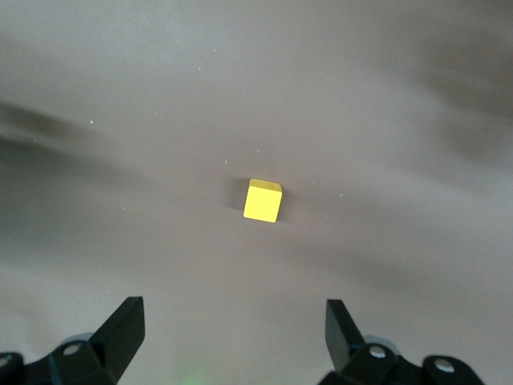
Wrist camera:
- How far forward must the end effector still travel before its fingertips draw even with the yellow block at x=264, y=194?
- Around 300 millimeters to go.
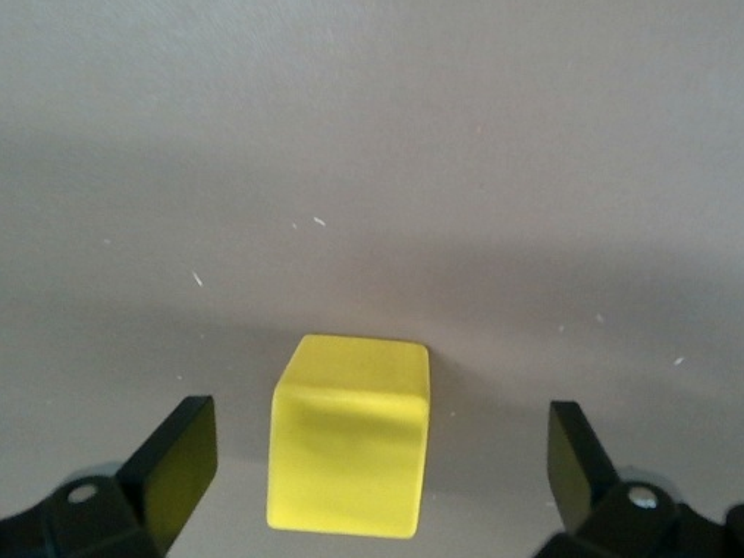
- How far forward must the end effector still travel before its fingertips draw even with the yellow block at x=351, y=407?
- Around 17 millimeters to go.
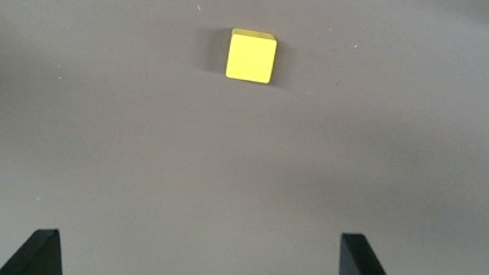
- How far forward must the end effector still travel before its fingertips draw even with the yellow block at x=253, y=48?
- Around 371 millimeters to go.
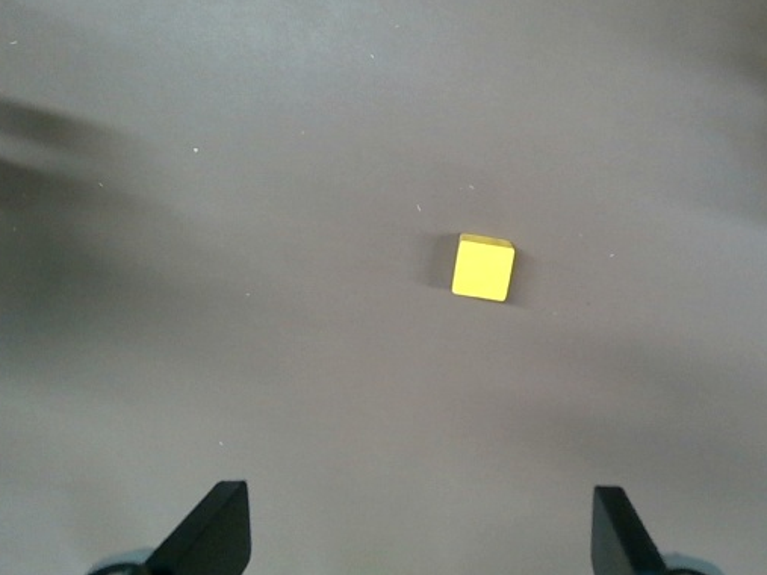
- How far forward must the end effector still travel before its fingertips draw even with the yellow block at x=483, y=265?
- Around 372 millimeters to go.
